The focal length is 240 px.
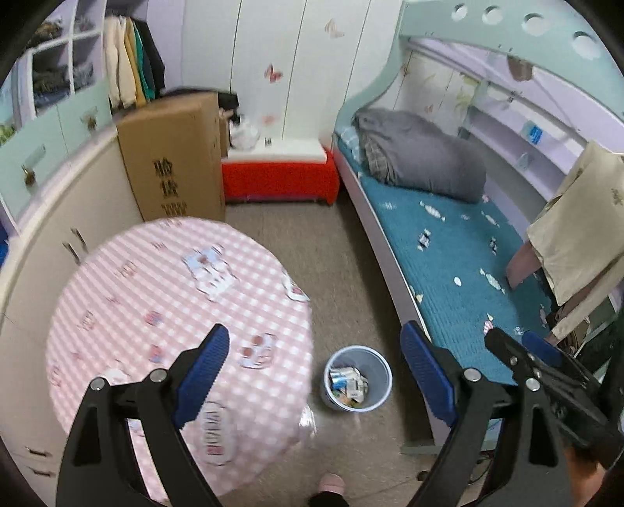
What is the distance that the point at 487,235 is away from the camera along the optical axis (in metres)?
1.152

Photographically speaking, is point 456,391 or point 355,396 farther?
point 355,396

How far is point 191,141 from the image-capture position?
0.839 m

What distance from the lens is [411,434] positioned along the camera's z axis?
32.04 inches

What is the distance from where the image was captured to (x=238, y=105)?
124.9 centimetres

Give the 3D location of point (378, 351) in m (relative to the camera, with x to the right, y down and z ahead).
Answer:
(0.314, 0.440, 1.082)

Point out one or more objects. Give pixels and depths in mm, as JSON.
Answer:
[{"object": "grey quilt", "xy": [421, 154], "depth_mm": 1158}, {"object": "bed", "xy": [460, 265], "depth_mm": 940}, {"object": "red bench", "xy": [279, 178], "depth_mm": 1459}, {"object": "round table", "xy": [172, 296], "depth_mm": 373}, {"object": "floor", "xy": [343, 281], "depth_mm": 1328}, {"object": "cardboard box", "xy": [176, 160], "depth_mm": 884}]

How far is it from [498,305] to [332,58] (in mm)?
1710

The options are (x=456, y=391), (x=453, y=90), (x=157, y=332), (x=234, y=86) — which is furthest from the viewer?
(x=453, y=90)

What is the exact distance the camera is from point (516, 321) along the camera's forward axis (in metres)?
0.769

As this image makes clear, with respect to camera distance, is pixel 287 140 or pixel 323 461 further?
pixel 287 140

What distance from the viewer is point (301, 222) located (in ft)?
5.203

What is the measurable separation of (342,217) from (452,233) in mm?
805

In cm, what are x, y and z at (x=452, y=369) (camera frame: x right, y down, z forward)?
(5.4, 4.2, 7.5)

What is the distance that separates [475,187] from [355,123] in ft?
3.096

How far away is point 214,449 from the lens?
233mm

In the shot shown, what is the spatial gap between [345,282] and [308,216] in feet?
1.862

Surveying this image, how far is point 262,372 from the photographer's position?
1.057 feet
